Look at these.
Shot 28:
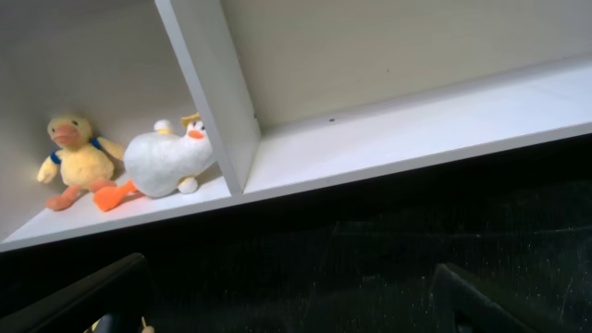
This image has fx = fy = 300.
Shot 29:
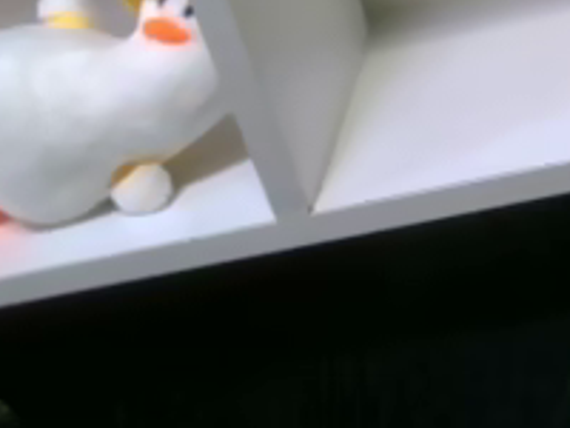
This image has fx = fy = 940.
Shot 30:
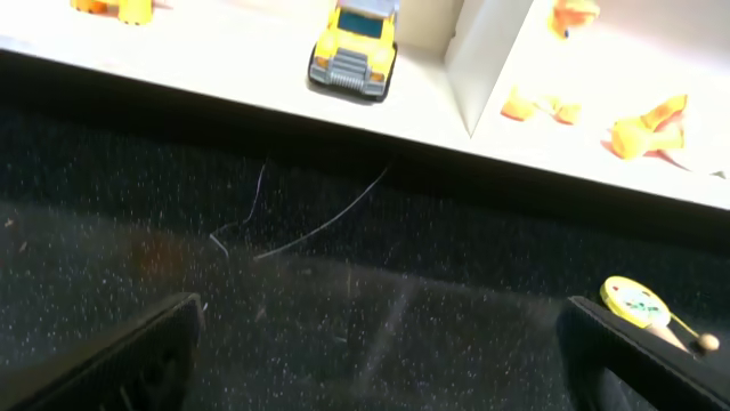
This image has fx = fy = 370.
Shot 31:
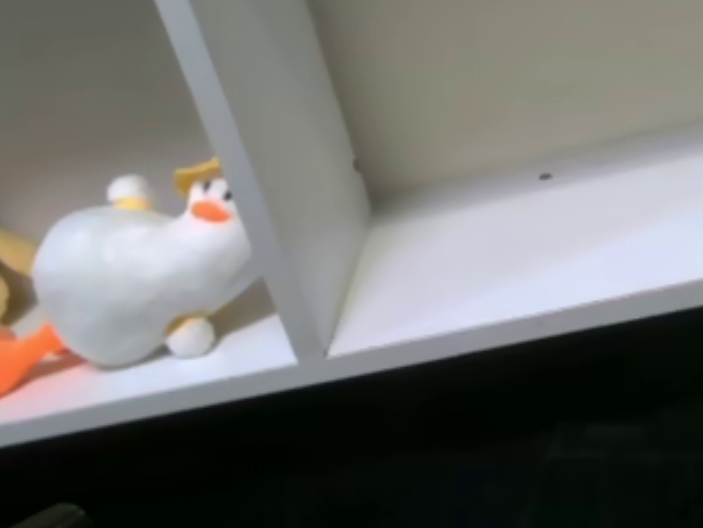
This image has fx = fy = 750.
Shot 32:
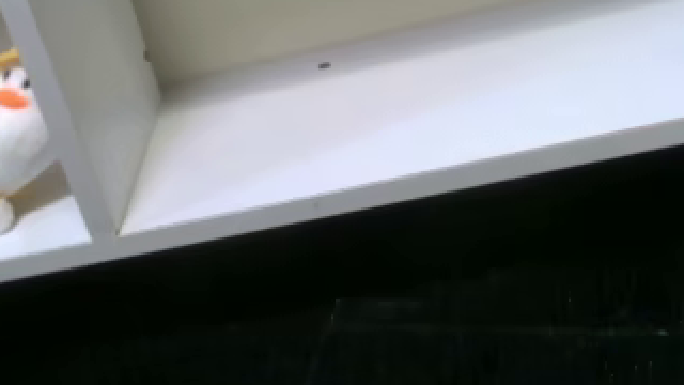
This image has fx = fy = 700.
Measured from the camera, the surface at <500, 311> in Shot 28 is 0.068 m away.
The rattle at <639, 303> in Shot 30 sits 0.302 m from the camera.
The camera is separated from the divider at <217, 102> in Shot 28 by 0.310 m.
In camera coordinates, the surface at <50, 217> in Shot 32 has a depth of 0.334 m.
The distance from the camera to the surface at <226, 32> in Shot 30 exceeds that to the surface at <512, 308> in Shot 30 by 0.050 m.
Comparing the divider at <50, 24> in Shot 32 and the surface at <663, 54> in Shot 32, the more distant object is the surface at <663, 54> in Shot 32.
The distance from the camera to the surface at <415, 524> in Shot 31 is 0.341 m.
